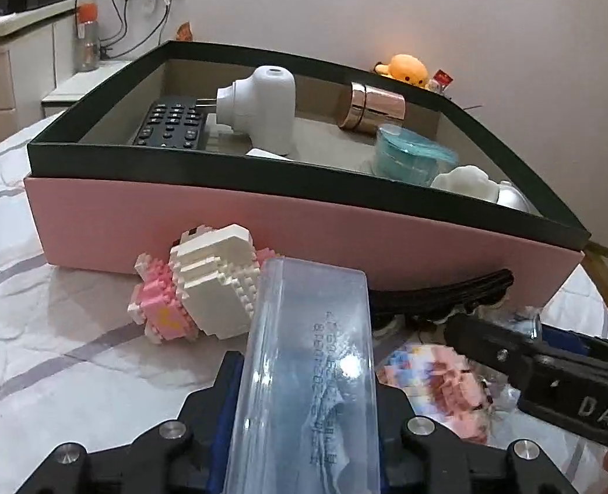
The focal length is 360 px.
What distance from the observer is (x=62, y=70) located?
0.912 metres

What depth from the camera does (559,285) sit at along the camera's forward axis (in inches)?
7.08

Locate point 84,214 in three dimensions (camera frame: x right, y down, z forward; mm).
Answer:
(-85, -14, 121)

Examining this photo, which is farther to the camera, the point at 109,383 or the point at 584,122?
the point at 584,122

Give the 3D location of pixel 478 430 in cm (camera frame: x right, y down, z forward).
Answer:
(6.9, 7.0, 11.4)

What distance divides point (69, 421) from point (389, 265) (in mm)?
143

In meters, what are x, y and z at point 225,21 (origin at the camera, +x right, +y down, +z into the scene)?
(-0.276, -0.825, 1.101)

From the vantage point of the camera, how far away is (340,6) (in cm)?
109.2

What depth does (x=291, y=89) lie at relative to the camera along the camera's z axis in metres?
0.231

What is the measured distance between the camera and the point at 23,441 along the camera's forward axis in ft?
0.276

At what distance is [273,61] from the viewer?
299mm

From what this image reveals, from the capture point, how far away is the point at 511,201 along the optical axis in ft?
0.614

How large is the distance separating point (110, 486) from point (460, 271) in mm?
160

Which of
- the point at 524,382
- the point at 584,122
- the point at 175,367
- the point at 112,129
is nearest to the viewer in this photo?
the point at 524,382

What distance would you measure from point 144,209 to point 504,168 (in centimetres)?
24.7

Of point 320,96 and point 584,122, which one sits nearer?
point 320,96

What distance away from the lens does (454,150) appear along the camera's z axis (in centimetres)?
30.7

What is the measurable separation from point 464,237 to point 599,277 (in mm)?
2584

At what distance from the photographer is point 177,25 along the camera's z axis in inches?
42.59

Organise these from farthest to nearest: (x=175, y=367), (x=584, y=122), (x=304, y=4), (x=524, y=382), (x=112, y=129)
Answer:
(x=584, y=122) → (x=304, y=4) → (x=112, y=129) → (x=175, y=367) → (x=524, y=382)

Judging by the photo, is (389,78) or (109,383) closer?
(109,383)

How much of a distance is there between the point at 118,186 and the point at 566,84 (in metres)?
1.932

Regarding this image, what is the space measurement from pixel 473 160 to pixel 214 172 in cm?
24.4
